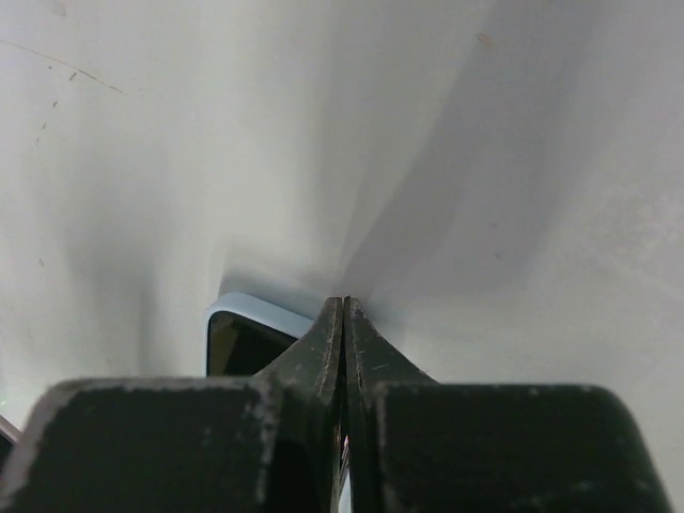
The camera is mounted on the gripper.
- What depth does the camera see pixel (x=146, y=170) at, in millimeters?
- 177 mm
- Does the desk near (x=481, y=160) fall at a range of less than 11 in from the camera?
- Yes
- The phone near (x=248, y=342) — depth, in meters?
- 0.173 m
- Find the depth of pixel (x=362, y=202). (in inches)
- 5.5 in
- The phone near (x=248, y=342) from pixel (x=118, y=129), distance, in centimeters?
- 10.3 cm
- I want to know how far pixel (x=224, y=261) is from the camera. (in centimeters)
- 17.6 cm
